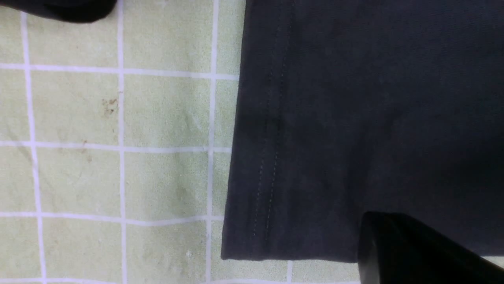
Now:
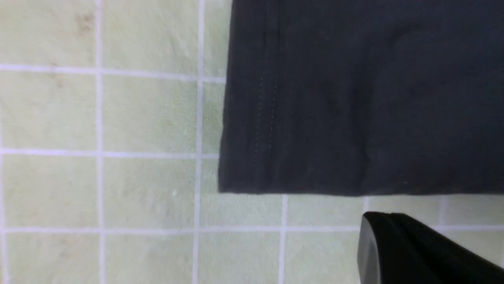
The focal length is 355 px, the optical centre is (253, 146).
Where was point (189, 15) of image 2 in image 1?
[201, 96]
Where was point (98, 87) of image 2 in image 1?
[122, 161]
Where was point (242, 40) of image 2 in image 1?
[249, 119]
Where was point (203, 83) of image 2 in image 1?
[213, 152]
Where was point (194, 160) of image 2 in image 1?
[205, 221]
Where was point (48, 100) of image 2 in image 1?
[80, 173]
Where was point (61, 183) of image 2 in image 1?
[92, 242]
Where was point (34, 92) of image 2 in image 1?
[67, 166]
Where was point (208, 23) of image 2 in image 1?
[218, 102]
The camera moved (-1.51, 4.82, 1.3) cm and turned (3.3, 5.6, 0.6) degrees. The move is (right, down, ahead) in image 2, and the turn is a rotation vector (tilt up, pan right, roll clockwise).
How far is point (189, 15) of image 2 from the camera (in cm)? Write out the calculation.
Same point in image 1: (201, 96)
Lens distortion: small
With the camera's turn undone = (201, 96) rotated by (-3.3, -5.6, -0.6) degrees = (165, 117)
Disparity in y = 117 − 15 = 102 px
Pixels from centre = 117 − 146 = -29 px
Depth = (focal length × move down − pixels from centre × move ahead) / disparity = (355 × 4.82 − (-29) × 1.3) / 102 = (1711.1 − (-37.7)) / 102 = 1748.8 / 102 = 17.1 cm
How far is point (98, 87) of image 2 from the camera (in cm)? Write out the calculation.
Same point in image 1: (122, 161)
Lens distortion: small
With the camera's turn undone = (122, 161) rotated by (-3.3, -5.6, -0.6) degrees = (81, 184)
Disparity in y = 184 − 87 = 97 px
Pixels from centre = 184 − 146 = 38 px
Depth = (focal length × move down − pixels from centre × move ahead) / disparity = (355 × 4.82 − 38 × 1.3) / 97 = (1711.1 − 49.4) / 97 = 1661.7 / 97 = 17.1 cm
